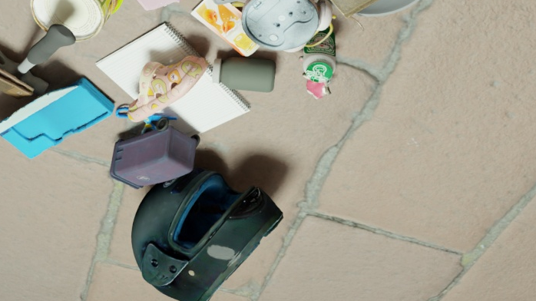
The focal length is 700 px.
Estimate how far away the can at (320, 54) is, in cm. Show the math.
Edges: (319, 32), (318, 83)
Real span across the view ≈ 8.4 cm
Span in the image = √((319 − 318)² + (83 − 32)²) = 51 px
Depth = focal length × real span / span in the image = 700 × 8.4 / 51 = 115.3 cm
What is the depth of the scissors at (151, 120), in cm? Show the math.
Edges: (116, 108), (176, 120)
Real span across the view ≈ 11.8 cm
Span in the image = √((176 − 116)² + (120 − 108)²) = 61 px
Depth = focal length × real span / span in the image = 700 × 11.8 / 61 = 135.4 cm
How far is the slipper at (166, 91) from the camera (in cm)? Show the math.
Edges: (126, 114), (205, 59)
Real span across the view ≈ 17.0 cm
Span in the image = √((205 − 126)² + (114 − 59)²) = 96 px
Depth = focal length × real span / span in the image = 700 × 17.0 / 96 = 124.0 cm
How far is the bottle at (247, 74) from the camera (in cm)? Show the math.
Edges: (212, 71), (275, 76)
Real span across the view ≈ 11.1 cm
Span in the image = √((275 − 212)² + (76 − 71)²) = 63 px
Depth = focal length × real span / span in the image = 700 × 11.1 / 63 = 123.3 cm
